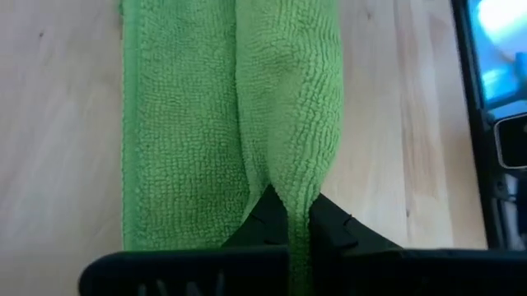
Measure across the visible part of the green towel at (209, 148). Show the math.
Actual size ≈ 7.9 cm
Opposite edges: (122, 148), (336, 148)
Size in pixels = 336 - 122 = 214 px
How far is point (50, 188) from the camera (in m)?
0.086
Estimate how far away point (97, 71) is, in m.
0.101
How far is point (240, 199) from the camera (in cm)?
11.1
